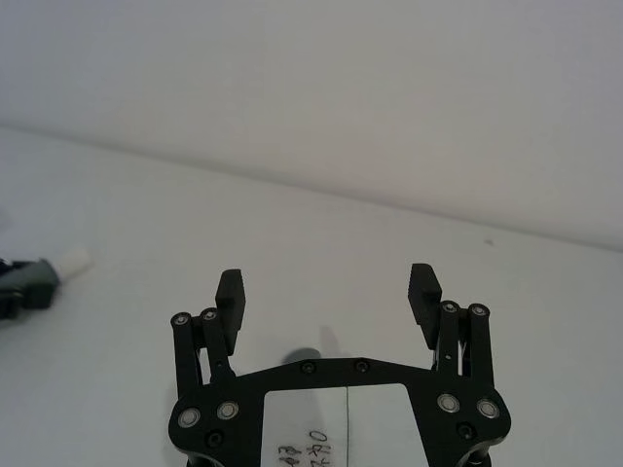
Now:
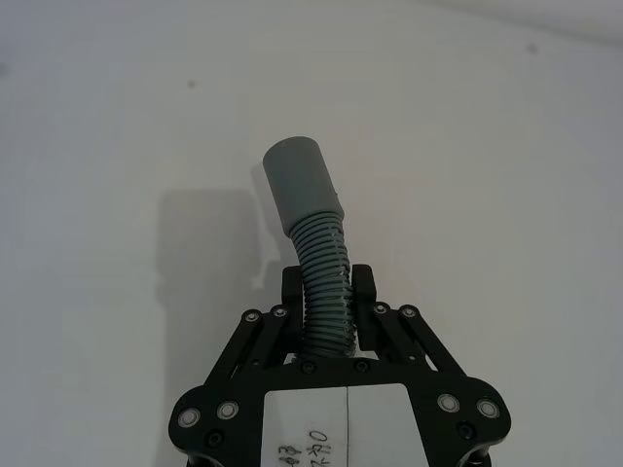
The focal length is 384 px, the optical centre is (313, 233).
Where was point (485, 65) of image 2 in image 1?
[443, 247]
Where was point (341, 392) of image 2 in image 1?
moved
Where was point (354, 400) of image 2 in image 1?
moved
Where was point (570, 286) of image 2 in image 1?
[531, 431]
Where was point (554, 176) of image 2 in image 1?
[506, 334]
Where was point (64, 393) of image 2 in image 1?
out of view
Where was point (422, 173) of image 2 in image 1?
[396, 332]
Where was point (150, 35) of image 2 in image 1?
[192, 229]
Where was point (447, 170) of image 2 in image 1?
[416, 330]
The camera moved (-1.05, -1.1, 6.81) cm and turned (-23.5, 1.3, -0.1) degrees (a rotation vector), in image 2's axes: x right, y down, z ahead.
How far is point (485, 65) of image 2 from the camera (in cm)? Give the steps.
Same point in image 1: (443, 247)
Lens distortion: small
Without the rotation = (443, 247) rotated by (23.5, -1.3, 0.1) degrees = (442, 83)
Disparity in x = 442 - 485 = -43 px
Pixels from centre = 442 - 313 = 129 px
Depth = (focal length * move right - pixels from centre * move ahead) / disparity = (384 * (-1.05) - 129 * 6.81) / (-43) = (-403.2 - 878.49) / (-43) = -1281.69 / (-43) = 29.8 cm
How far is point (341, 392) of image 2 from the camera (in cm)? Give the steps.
Same point in image 1: it moved, so can't triangulate
Depth: about 10.9 cm
